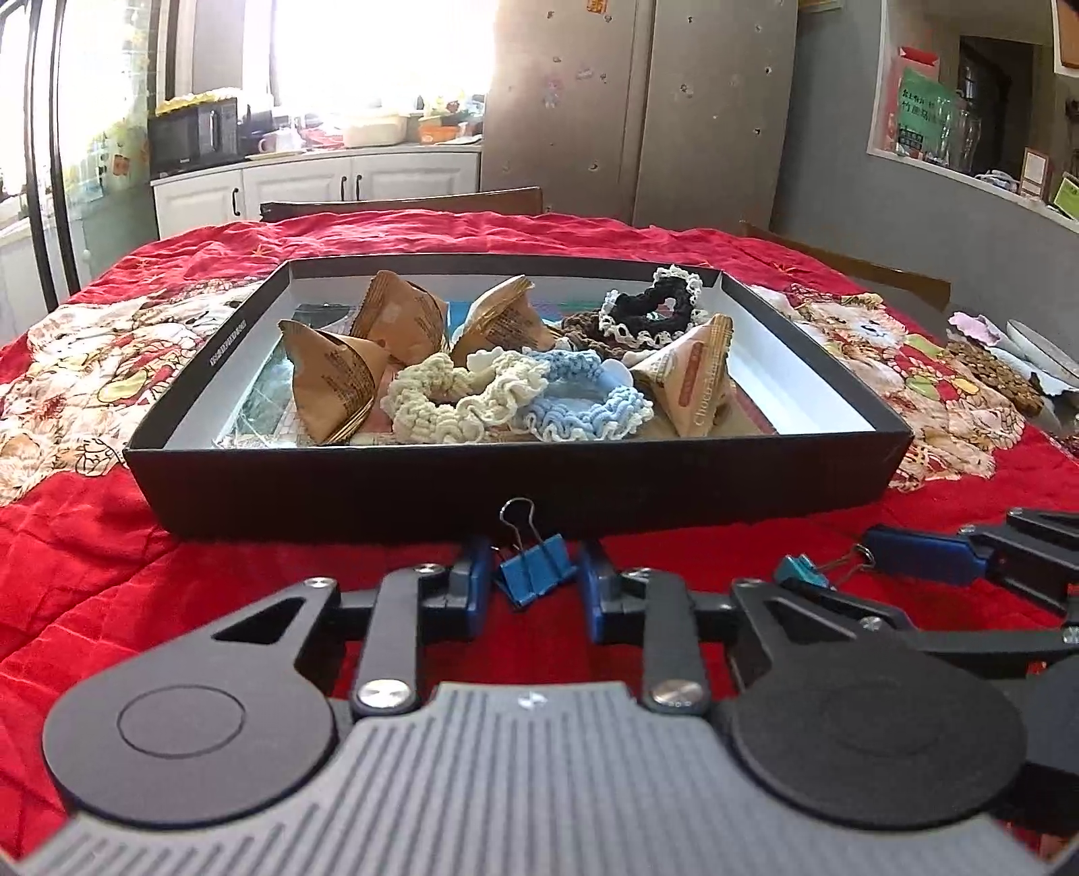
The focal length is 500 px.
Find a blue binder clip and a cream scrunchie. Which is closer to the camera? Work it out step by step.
Blue binder clip: at (541, 567), depth ≈ 14.6 cm
Cream scrunchie: at (489, 391), depth ≈ 19.7 cm
Depths: 14.6 < 19.7
Closer to the camera: blue binder clip
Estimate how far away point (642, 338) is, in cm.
26.3
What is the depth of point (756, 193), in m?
1.335
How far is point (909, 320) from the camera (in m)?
0.414
